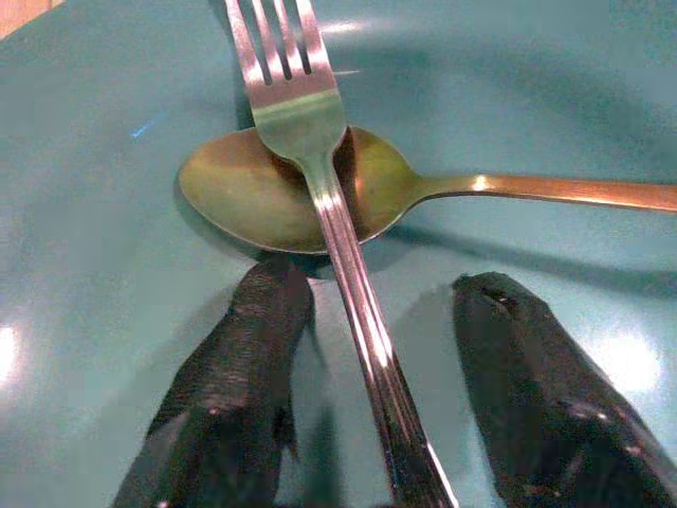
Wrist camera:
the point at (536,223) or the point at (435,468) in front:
point at (435,468)
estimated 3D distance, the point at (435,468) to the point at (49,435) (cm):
8.1
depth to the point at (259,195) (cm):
11.4
